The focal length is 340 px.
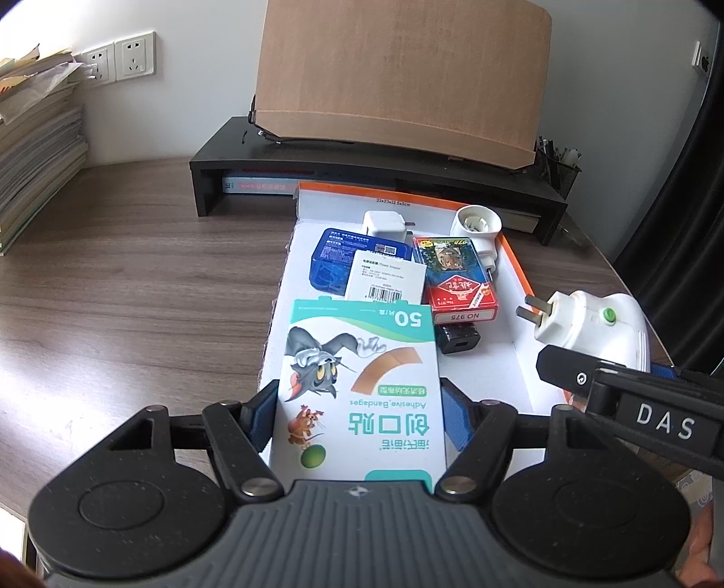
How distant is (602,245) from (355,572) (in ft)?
3.195

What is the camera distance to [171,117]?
46.2 centimetres

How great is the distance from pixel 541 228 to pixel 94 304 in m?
0.584

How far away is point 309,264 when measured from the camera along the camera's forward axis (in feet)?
1.121

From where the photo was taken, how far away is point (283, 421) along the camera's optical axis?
0.409 feet

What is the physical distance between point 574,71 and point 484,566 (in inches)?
28.82

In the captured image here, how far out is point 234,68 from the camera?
42.1cm

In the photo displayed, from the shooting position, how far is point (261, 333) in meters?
0.278

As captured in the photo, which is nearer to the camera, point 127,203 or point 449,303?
point 449,303

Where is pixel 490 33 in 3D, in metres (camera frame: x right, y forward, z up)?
(0.177, 0.318, 0.375)

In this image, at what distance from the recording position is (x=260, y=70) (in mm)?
334

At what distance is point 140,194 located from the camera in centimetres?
41.5

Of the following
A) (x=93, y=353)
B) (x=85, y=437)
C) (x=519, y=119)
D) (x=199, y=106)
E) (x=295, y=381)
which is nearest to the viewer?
(x=295, y=381)

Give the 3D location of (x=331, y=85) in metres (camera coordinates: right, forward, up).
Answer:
(-0.036, 0.356, 0.280)

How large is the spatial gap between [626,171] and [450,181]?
0.588 m

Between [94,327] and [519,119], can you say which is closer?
[94,327]

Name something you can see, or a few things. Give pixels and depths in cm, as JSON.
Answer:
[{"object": "white socket adapter", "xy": [478, 226], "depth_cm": 36.2}, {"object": "wooden desk", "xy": [136, 281], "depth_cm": 29.6}, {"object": "red card pack", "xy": [457, 285], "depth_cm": 28.0}, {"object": "bandage box", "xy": [362, 380], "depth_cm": 13.7}, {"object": "open cardboard box", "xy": [512, 258], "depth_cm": 32.2}, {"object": "blue case", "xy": [335, 258], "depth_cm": 30.0}]

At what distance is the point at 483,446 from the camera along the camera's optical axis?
76mm
